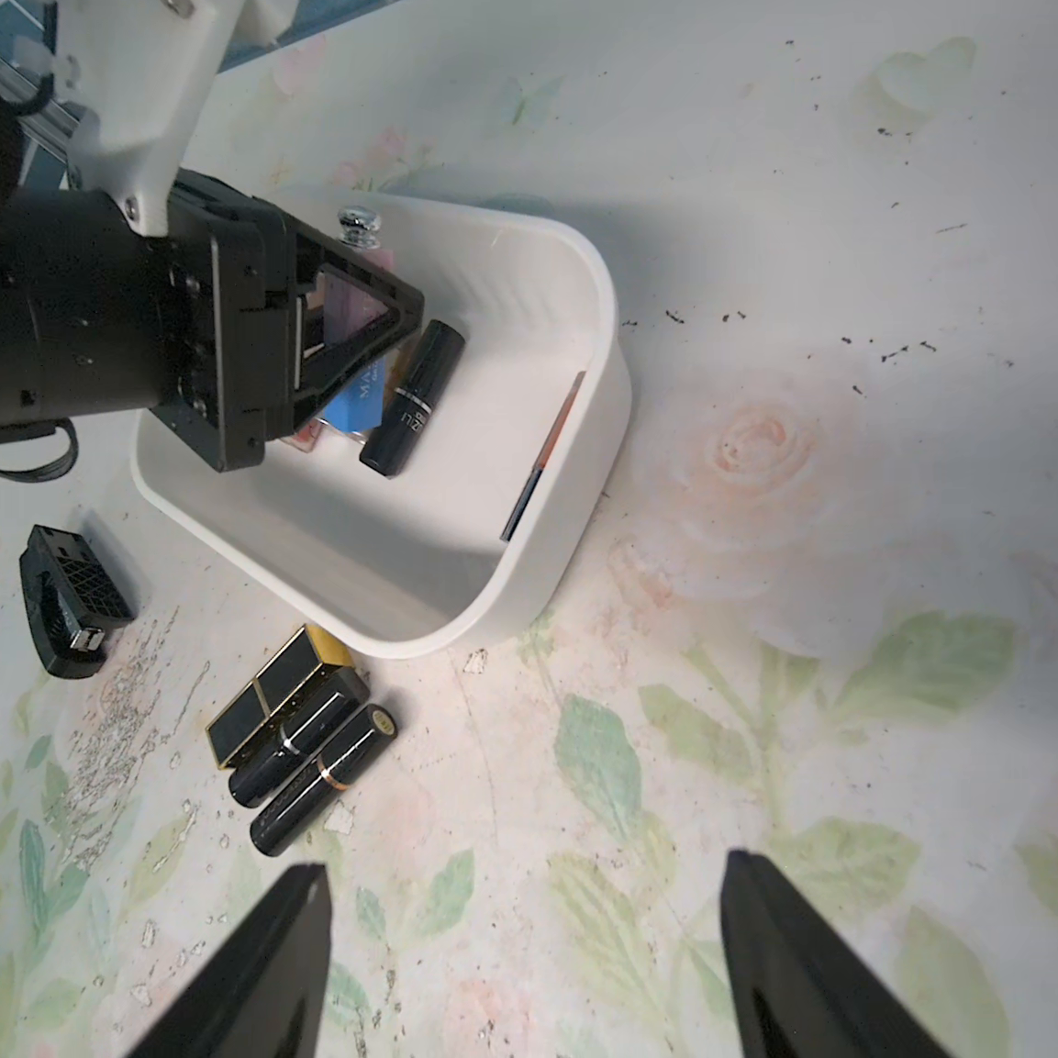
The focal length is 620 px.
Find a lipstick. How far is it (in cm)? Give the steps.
Pixel: (327, 776)
Opposite edges: (256, 847), (388, 712)
Apparent size = √((388 - 256)² + (847 - 712)²) = 189 px
Physical size ≈ 8.4 cm
Distance from the camera = focal length × physical size / apparent size = 620 × 8.4 / 189 = 27.6 cm
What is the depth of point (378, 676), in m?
0.295
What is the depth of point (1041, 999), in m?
0.170
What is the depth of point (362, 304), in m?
0.215
